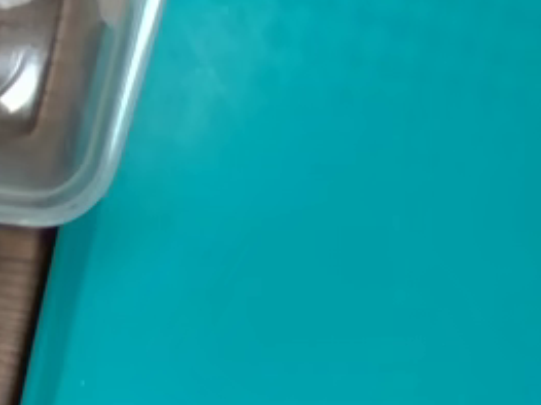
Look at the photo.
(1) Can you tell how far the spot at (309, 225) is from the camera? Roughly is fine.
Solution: Close to 12 inches.
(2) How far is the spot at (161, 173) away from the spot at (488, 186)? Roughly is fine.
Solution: Somewhere around 6 inches.
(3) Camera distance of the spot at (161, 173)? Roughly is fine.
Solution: Maybe 11 inches.
